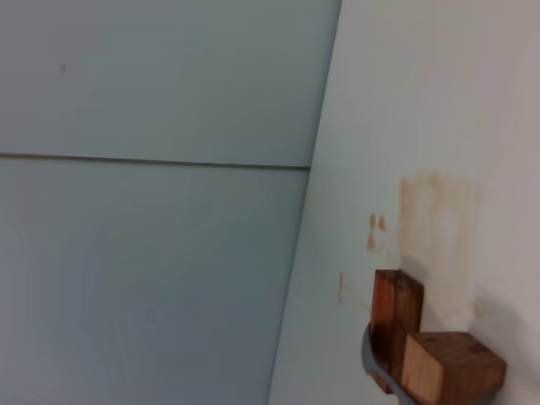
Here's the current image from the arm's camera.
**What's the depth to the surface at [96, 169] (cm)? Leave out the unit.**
47.4

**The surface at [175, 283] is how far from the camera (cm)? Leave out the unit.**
53.7

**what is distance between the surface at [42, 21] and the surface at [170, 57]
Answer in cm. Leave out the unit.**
10.5

